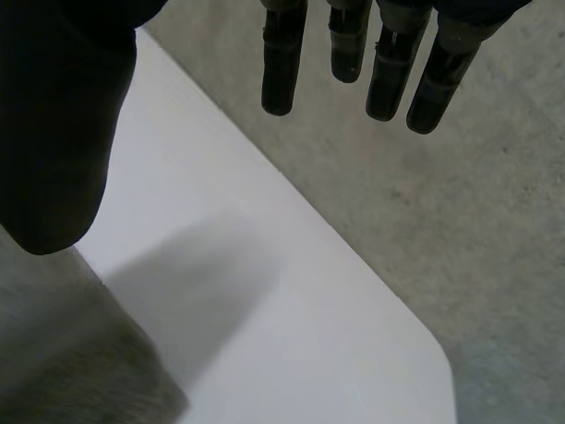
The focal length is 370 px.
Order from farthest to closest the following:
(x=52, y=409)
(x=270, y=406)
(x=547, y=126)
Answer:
1. (x=547, y=126)
2. (x=270, y=406)
3. (x=52, y=409)

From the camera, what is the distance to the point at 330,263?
1.672 ft

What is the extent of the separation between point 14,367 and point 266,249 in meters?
0.269

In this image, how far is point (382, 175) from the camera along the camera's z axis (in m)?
0.526

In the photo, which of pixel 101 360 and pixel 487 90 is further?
pixel 487 90

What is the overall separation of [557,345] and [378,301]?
25.3 cm

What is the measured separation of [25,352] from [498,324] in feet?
1.873

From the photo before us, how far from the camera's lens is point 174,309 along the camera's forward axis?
1.040ft

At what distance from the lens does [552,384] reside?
1.739ft

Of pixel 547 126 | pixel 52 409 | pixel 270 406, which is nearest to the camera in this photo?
pixel 52 409

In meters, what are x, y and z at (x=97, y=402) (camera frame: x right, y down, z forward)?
(-0.124, 0.128, 0.242)

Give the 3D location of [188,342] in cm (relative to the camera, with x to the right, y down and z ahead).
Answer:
(-7.9, 11.0, 30.8)

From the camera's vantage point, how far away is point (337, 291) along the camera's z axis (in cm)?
48.0

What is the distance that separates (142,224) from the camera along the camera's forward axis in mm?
348

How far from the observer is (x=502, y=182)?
47.5 centimetres

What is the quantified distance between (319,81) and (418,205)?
226 mm

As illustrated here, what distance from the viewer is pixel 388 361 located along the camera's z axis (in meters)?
0.455

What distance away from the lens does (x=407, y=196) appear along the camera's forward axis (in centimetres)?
52.3

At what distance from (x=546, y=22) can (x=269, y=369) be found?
483mm

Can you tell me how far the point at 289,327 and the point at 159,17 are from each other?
20.15 inches

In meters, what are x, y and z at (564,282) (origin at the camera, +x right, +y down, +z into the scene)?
(0.374, 0.093, 0.485)

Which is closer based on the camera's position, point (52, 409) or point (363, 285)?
point (52, 409)

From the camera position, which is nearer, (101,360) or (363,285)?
(101,360)
